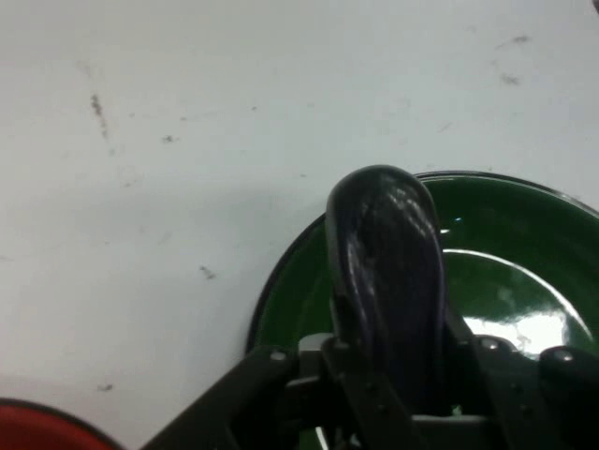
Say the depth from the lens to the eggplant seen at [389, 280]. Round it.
6 inches
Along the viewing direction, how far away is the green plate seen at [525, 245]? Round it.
12 inches
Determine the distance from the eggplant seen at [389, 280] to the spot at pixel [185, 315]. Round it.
7 inches
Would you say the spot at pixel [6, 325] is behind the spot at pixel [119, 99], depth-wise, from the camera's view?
nope
